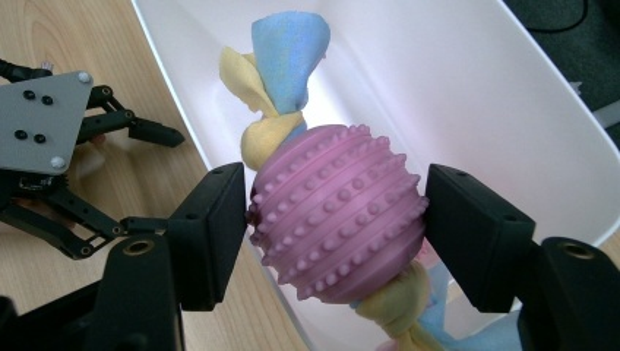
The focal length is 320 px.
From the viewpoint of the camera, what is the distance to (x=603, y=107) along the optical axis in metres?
1.16

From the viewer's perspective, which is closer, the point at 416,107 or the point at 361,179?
the point at 361,179

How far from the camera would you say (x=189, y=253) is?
2.78 inches

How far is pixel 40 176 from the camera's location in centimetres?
19.1

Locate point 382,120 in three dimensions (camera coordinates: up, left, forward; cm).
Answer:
(5.3, -7.0, 30.7)

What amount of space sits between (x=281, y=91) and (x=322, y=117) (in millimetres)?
211

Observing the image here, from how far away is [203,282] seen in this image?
0.238ft

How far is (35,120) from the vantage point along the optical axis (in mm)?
155

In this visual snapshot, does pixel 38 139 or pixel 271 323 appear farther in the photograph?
pixel 271 323

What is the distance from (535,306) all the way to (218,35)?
276 mm

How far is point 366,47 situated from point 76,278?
317mm

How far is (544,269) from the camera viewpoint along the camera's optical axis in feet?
0.20

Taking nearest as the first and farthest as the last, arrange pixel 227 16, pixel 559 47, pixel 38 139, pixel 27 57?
pixel 38 139 < pixel 227 16 < pixel 27 57 < pixel 559 47

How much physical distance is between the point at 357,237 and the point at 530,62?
0.551 ft

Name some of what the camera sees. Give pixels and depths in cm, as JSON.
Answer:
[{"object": "pink knobbed ball toy", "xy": [337, 220], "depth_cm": 8.1}]

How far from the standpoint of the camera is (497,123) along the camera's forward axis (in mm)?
210

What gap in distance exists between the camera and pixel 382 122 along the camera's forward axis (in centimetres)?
30.7

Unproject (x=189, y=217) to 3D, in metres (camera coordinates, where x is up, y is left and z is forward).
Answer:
(-0.009, 0.027, 0.071)
